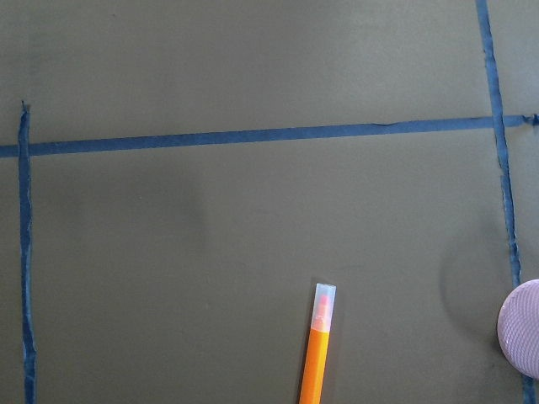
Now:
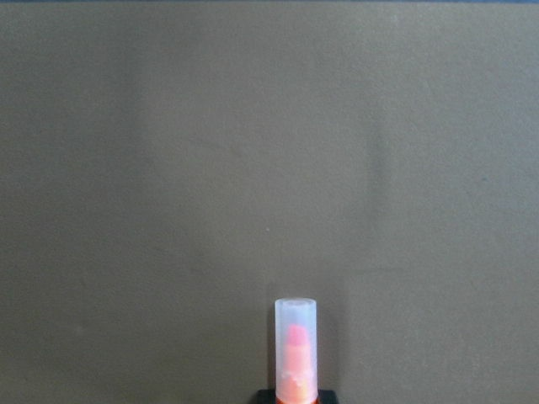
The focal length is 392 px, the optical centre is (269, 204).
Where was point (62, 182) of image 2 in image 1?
[194, 234]
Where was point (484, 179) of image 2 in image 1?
[396, 219]
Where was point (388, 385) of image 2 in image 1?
[358, 322]
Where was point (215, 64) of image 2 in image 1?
[263, 172]
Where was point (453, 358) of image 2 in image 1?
[388, 307]
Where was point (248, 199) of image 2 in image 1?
[284, 237]
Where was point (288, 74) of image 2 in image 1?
[298, 175]
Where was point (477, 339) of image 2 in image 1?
[399, 297]
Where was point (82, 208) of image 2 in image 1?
[204, 246]
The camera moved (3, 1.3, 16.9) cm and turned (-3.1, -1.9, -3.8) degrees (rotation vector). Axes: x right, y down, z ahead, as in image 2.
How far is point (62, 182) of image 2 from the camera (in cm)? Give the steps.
Same point in image 1: (194, 234)
Lens distortion: small
Without the rotation = (194, 234) rotated by (3.1, 1.9, 3.8) degrees = (206, 208)
Disparity in x = 206 − 62 = 144 px
Pixels from centre = 206 − 269 = -63 px
Depth = (focal length × move right − pixels from centre × move ahead) ÷ disparity = (392 × 3 − (-63) × 16.9) ÷ 144 = (1176 − (-1064.7)) ÷ 144 = 2240.7 ÷ 144 = 15.6 cm
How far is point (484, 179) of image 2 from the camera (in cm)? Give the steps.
Same point in image 1: (396, 219)
Lens distortion: small
Without the rotation = (396, 219) rotated by (3.1, 1.9, 3.8) degrees = (410, 207)
Disparity in x = 410 − 484 = -74 px
Pixels from centre = 410 − 269 = 141 px
Depth = (focal length × move right − pixels from centre × move ahead) ÷ disparity = (392 × 3 − 141 × 16.9) ÷ (-74) = (1176 − 2382.9) ÷ (-74) = -1206.9 ÷ (-74) = 16.3 cm
